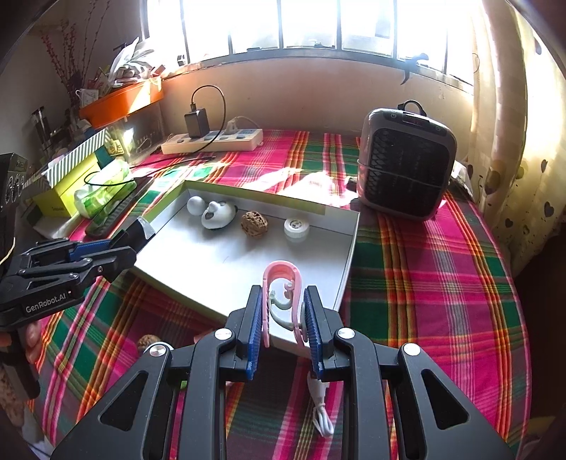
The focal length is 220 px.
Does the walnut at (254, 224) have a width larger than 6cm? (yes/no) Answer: no
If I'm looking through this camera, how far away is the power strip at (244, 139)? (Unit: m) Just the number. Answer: 0.407
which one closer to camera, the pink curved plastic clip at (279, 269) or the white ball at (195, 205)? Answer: pink curved plastic clip
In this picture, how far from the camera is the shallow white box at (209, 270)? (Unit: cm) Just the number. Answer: 21.6
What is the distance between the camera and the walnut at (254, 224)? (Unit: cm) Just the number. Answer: 22.5
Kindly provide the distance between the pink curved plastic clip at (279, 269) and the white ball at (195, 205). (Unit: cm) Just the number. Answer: 19.1
